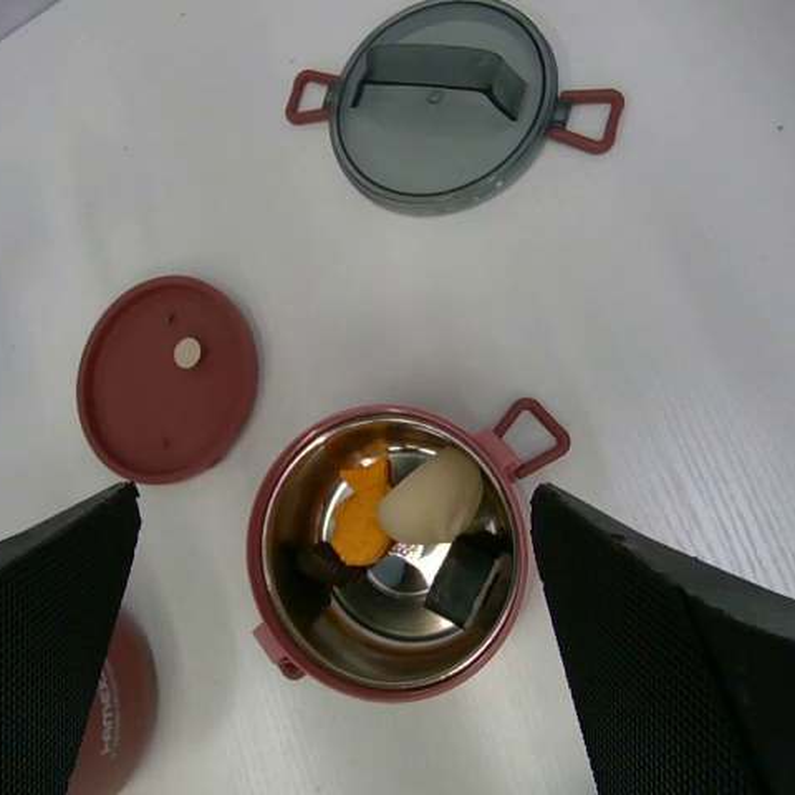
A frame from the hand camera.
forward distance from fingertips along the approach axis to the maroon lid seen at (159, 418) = 0.201 metres.
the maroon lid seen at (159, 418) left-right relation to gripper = Left.
